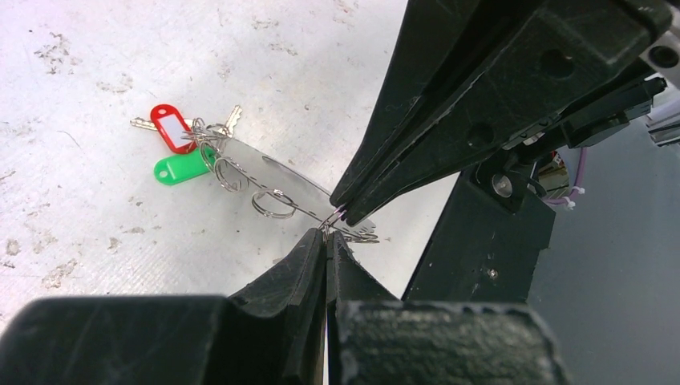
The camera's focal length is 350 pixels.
(1) Hey, how wide's the red-tagged key?
Solution: 21 millimetres
(2) the depth at the green key tag?
Solution: 273 millimetres
(3) How far is the red-tagged key from me, looking through this camera?
Solution: 284 millimetres
